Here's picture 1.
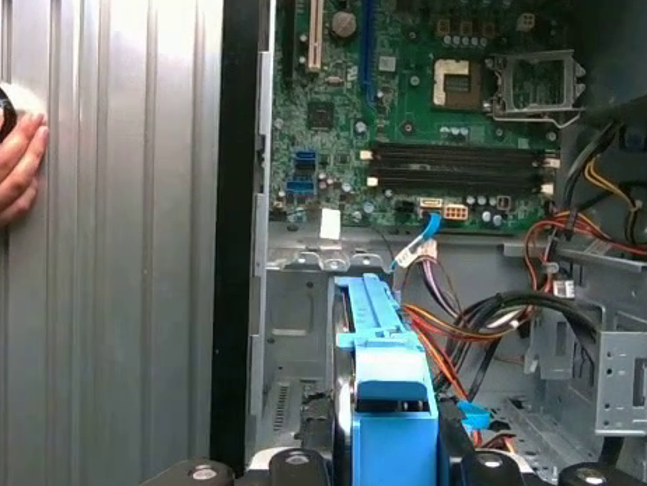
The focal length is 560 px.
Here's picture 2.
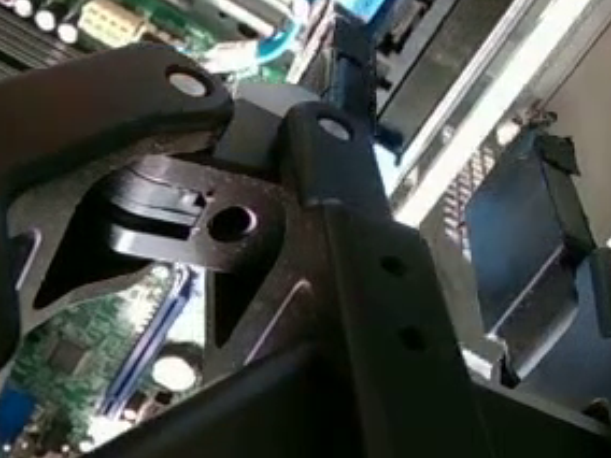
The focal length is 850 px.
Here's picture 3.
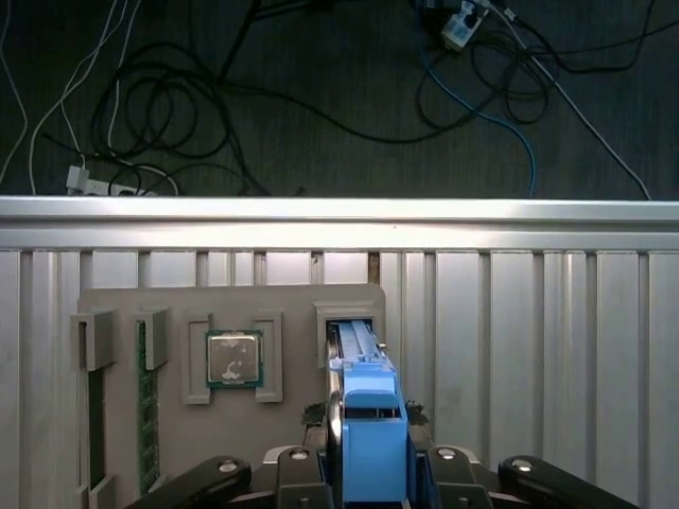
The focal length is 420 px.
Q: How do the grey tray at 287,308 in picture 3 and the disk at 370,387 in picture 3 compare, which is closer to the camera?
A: The disk
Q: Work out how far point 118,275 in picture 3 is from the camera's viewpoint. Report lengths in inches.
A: 11.3 inches
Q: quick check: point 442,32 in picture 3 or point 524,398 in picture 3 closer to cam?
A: Point 524,398 in picture 3
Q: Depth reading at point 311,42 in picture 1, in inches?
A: 16.9 inches
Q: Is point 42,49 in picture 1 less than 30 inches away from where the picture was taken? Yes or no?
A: Yes
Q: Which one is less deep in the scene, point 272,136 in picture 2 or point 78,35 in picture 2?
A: Point 272,136 in picture 2
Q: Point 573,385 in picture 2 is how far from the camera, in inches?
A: 4.2 inches
